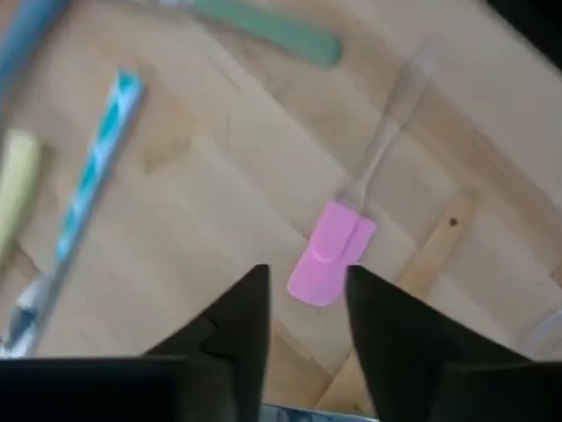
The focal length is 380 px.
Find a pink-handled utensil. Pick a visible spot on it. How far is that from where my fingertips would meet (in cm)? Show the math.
Where the fingertips would meet: pixel (310, 280), depth ≈ 11.0 cm
Pink-handled utensil: pixel (345, 229), depth ≈ 22.7 cm
Ahead = object depth − fingertip depth = 22.7 − 11.0 = 11.7 cm
Right of the fingertips ≈ 3.2 cm
Down from the fingertips ≈ -1.0 cm
Straight-line distance = √(ahead² + right² + down²) = √(11.7² + 3.2² + (-1.0)²) = 12.2 cm
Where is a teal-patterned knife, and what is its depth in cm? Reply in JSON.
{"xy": [35, 300], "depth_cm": 22.7}
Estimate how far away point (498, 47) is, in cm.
23.8
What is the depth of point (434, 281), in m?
0.222
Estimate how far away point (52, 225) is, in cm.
23.3
